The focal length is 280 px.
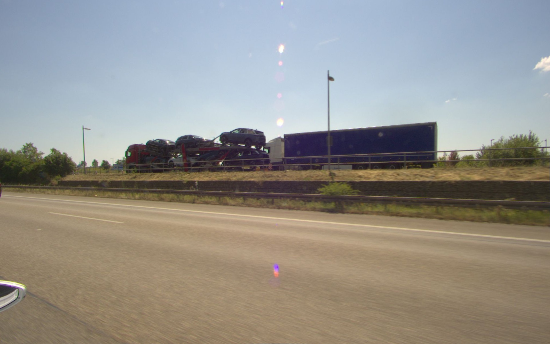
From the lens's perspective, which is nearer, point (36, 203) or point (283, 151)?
point (36, 203)

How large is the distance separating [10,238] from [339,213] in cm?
1113

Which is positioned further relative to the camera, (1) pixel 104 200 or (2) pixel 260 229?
(1) pixel 104 200

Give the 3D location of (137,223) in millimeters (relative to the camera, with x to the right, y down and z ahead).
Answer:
(-4840, 1547, 9874)

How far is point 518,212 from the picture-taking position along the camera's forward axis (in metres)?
10.1

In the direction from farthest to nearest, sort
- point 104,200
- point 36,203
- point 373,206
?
point 104,200
point 36,203
point 373,206

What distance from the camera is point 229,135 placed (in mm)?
26729

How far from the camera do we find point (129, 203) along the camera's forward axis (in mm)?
17865

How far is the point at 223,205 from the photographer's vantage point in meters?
16.5

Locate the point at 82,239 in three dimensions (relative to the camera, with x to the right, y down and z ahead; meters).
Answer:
(-4.92, 1.53, 7.17)

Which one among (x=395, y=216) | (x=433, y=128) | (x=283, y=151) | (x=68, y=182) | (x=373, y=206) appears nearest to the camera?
(x=395, y=216)

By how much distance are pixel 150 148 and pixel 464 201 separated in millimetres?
31497

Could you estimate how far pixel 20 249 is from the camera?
20.3ft

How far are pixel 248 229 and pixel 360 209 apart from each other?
605 cm

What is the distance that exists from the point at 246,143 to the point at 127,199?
35.0 ft

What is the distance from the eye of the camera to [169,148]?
31546 millimetres

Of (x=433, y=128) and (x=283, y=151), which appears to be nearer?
(x=433, y=128)

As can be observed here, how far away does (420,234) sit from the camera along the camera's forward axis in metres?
8.04

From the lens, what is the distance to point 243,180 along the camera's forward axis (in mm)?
20577

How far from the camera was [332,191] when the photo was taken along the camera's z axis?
13247 mm

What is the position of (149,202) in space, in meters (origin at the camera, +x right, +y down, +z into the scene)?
(-8.28, 1.60, 18.48)

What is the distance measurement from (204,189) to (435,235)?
58.1 ft

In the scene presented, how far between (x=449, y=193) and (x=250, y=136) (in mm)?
16515
